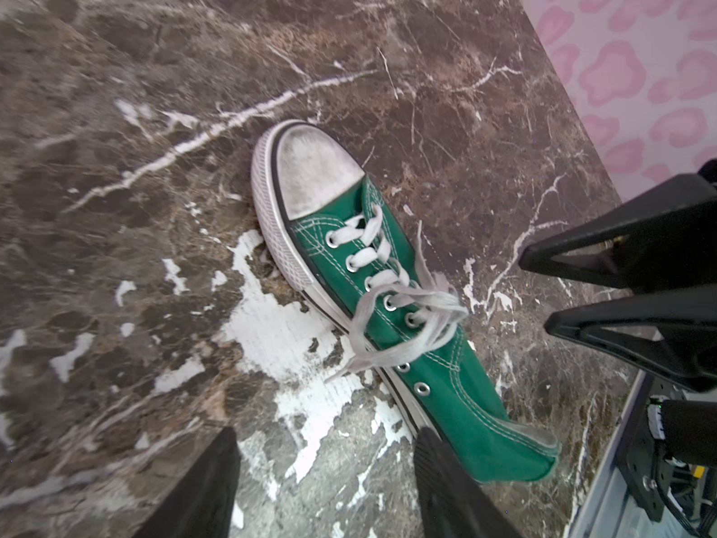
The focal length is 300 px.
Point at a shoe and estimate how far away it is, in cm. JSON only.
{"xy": [346, 258], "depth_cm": 17.9}
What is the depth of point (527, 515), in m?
0.245
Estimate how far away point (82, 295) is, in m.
0.149
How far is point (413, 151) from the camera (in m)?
0.291
